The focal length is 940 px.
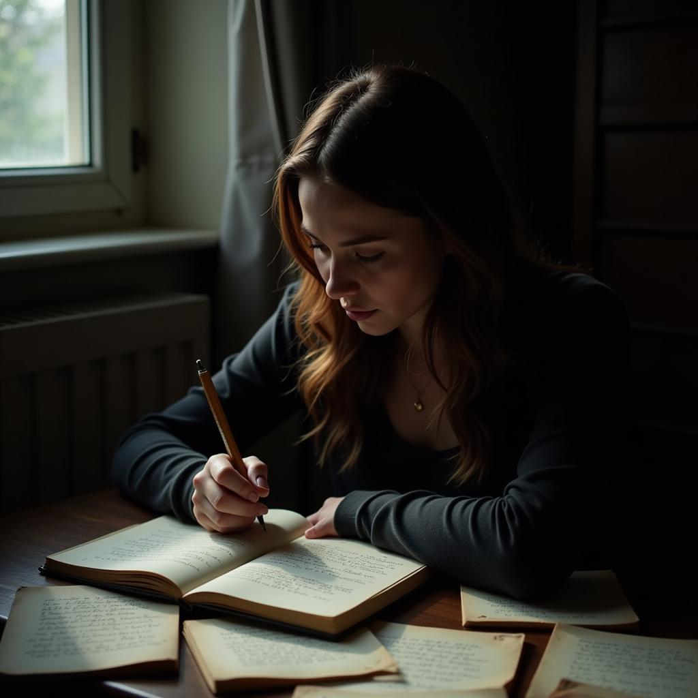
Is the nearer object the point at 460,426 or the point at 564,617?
the point at 564,617

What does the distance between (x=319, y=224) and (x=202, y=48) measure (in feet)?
3.57

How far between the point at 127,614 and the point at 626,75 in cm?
183

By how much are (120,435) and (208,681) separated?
3.57 ft

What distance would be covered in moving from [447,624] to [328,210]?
55 centimetres

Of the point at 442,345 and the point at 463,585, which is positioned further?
the point at 442,345

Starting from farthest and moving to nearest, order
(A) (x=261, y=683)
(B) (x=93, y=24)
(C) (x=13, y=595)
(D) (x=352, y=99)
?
(B) (x=93, y=24)
(D) (x=352, y=99)
(C) (x=13, y=595)
(A) (x=261, y=683)

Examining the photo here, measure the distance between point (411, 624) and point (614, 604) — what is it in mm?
238

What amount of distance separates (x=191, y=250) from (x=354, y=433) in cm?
83

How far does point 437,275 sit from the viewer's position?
1351 mm

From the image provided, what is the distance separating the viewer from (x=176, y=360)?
1.99m

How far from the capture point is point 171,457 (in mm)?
1423

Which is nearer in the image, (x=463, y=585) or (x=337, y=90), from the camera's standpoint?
(x=463, y=585)

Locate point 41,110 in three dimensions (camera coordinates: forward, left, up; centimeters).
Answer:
(200, 66, 51)

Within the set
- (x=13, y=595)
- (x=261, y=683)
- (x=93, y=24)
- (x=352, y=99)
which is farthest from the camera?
(x=93, y=24)

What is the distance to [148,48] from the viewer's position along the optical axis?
222 centimetres

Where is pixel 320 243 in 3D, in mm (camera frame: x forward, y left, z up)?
(1302, 40, 146)

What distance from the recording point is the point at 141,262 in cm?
204

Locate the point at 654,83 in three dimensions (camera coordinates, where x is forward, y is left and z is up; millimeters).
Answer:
(2244, -731, 636)

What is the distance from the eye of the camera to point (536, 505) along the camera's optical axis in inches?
44.7

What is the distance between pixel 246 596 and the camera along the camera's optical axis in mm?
1009

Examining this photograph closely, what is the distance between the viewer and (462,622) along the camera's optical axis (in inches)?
40.1

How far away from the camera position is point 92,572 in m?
1.11
